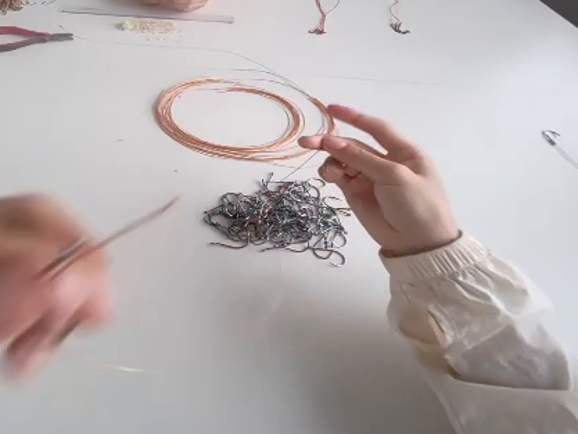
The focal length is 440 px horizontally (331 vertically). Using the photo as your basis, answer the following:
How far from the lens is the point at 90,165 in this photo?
0.464 m

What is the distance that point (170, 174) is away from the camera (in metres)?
0.464

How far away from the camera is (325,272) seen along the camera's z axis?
0.436 meters

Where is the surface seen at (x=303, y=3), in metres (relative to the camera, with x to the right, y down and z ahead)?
(0.042, -0.534, 0.749)

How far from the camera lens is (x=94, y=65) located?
1.756ft

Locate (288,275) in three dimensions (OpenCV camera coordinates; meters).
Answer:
(-0.004, 0.061, 0.426)

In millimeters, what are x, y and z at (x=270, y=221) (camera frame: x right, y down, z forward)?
(-19, 4, 447)

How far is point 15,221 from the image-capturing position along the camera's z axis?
0.119 m

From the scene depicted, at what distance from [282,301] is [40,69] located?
48.9cm

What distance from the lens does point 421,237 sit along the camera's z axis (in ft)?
1.053

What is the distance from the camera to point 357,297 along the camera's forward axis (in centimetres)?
42.9

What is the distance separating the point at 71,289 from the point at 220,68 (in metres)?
0.559

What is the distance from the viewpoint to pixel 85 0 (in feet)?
2.061

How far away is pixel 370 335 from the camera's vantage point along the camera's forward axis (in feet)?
1.368
